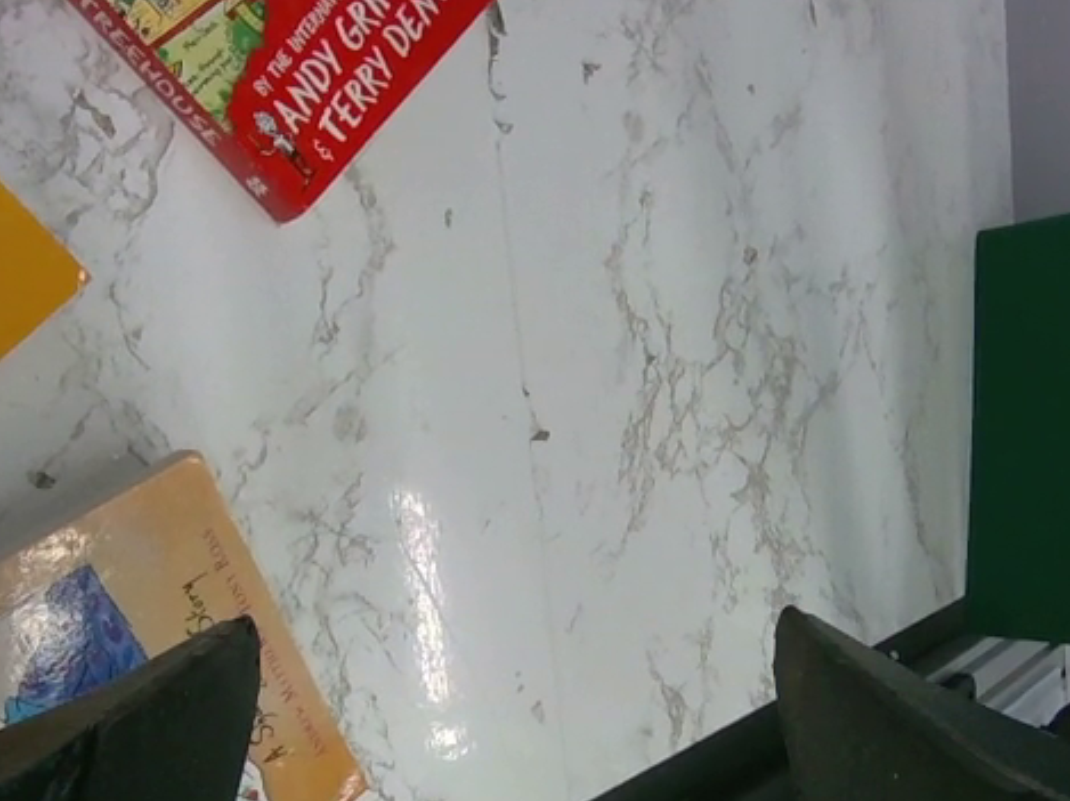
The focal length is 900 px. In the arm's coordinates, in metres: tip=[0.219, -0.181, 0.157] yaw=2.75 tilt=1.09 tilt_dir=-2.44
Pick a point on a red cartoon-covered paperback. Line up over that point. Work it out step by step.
Red cartoon-covered paperback: pixel (286, 67)
Where the gripper would land: (207, 603)
Gap right in the image: about 0.019 m
Gap up in the image: about 0.155 m
Image right, in the arm's axes = (cos(yaw), sin(yaw)) = (cos(2.75), sin(2.75)) = (-0.924, 0.382)
Image up, in the arm's axes = (-sin(yaw), cos(yaw)) = (-0.382, -0.924)
Move = gap right * image right + gap up * image up = 0.019 * (-0.924, 0.382) + 0.155 * (-0.382, -0.924) = (-0.077, -0.136) m
Target = tip + move = (0.219, -0.181) + (-0.077, -0.136) = (0.142, -0.317) m
Distance to move = sqrt((-0.077)^2 + (-0.136)^2) = 0.156 m
Already lined up (within 0.02 m)? 0.156 >= 0.02, so no
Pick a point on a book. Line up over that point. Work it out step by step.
Book: pixel (149, 569)
Where the gripper would land: (207, 603)
Gap right in the image: about -0.016 m
Gap up in the image: about 0.010 m
Image right, in the arm's axes = (cos(yaw), sin(yaw)) = (cos(2.75), sin(2.75)) = (-0.924, 0.382)
Image up, in the arm's axes = (-sin(yaw), cos(yaw)) = (-0.382, -0.924)
Move = gap right * image right + gap up * image up = -0.016 * (-0.924, 0.382) + 0.010 * (-0.382, -0.924) = (0.011, -0.015) m
Target = tip + move = (0.219, -0.181) + (0.011, -0.015) = (0.230, -0.196) m
Distance to move = sqrt(0.011^2 + (-0.015)^2) = 0.019 m
Already lined up (within 0.02 m)? 0.019 < 0.02, so yes
